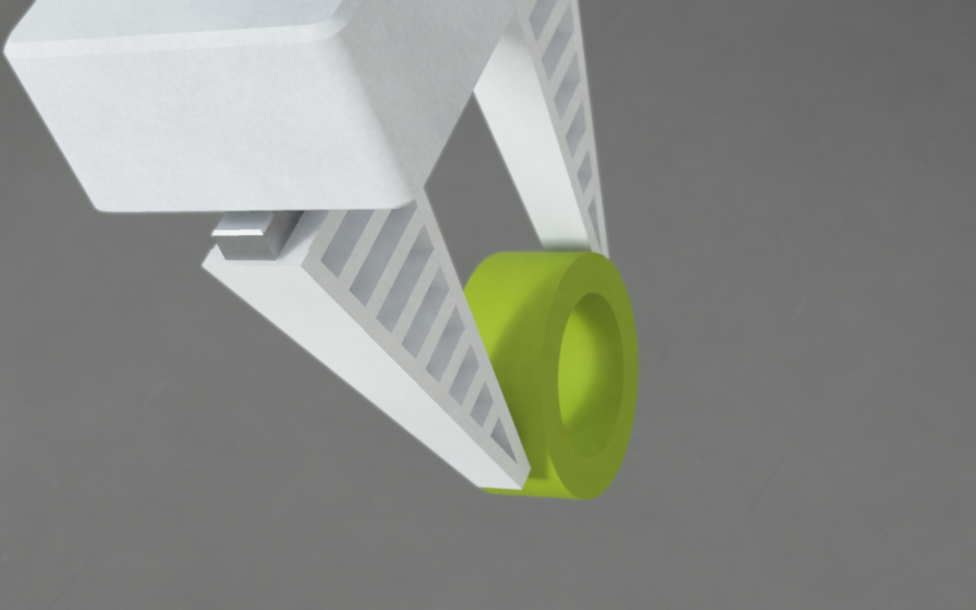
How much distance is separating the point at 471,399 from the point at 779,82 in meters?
0.406

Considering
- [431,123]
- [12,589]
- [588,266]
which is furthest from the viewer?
[12,589]

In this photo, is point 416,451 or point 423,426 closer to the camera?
point 423,426

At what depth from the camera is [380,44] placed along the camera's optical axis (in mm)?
246

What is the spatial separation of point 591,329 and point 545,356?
0.118ft

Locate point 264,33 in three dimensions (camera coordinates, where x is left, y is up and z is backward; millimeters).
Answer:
(29, 35, -241)

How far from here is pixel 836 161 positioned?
67.5cm

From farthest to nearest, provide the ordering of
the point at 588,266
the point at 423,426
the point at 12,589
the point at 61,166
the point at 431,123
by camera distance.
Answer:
the point at 61,166 > the point at 12,589 > the point at 588,266 > the point at 423,426 > the point at 431,123

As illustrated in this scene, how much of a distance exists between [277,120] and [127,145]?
27 millimetres

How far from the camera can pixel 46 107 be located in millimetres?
265

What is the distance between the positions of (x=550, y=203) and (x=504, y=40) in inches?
1.56

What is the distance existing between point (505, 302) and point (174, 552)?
26.2 cm

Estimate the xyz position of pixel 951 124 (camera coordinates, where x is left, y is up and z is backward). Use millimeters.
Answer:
(-171, 66, -687)

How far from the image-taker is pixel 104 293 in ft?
2.080

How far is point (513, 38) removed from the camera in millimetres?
335

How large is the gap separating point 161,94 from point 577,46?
0.398 ft

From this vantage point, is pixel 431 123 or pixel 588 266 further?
pixel 588 266

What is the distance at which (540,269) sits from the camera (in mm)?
349

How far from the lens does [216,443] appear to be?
0.599m

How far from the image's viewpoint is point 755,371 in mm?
619

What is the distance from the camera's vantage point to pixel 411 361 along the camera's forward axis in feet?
0.981

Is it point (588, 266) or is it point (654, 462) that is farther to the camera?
point (654, 462)

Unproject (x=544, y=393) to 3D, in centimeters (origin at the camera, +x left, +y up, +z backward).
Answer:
(-1.0, -1.6, -33.9)
